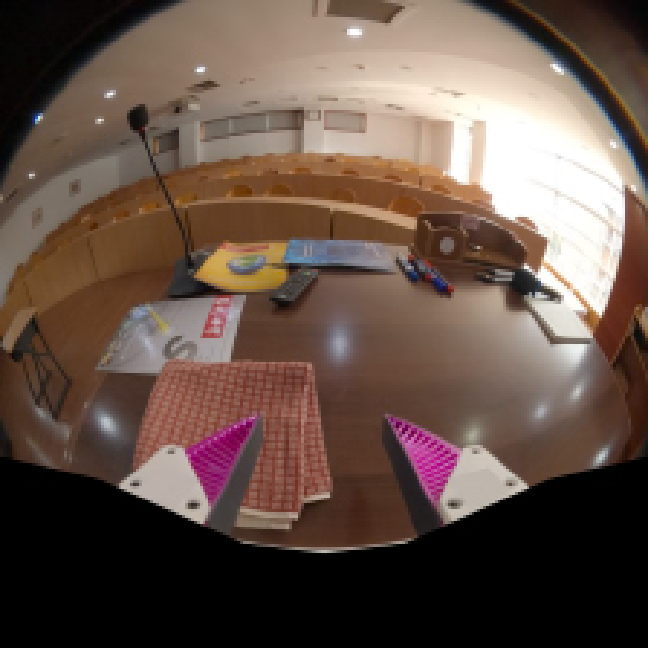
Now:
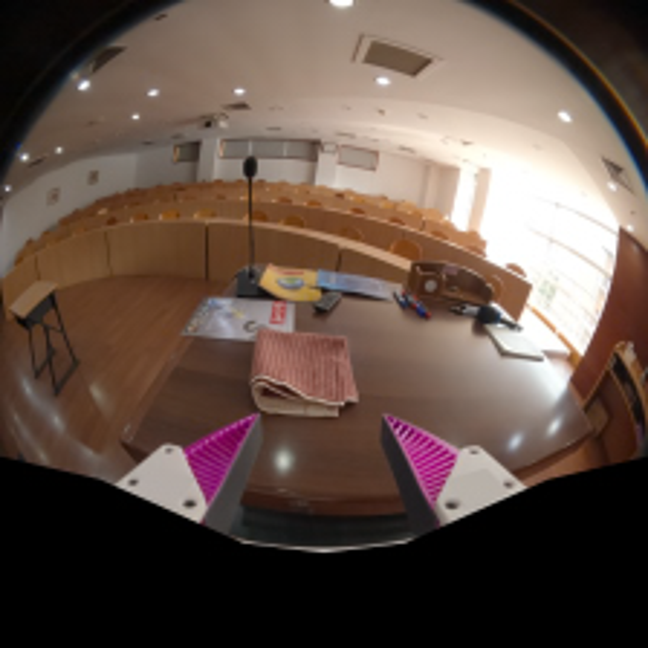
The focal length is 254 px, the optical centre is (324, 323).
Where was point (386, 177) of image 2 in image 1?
[377, 138]
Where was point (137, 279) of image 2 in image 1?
[125, 278]
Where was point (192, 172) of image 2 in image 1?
[175, 160]
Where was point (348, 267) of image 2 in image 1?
[341, 232]
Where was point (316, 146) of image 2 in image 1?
[299, 114]
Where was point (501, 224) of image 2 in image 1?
[504, 176]
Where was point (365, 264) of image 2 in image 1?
[362, 226]
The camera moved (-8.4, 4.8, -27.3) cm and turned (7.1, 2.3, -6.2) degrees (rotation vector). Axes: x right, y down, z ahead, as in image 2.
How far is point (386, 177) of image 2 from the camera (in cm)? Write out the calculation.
Same point in image 1: (377, 138)
Lens distortion: too large to triangulate
Estimated depth ~ 661.7 cm
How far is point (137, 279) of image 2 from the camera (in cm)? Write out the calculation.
Same point in image 1: (125, 278)
Lens distortion: too large to triangulate
Estimated depth ~ 280.8 cm
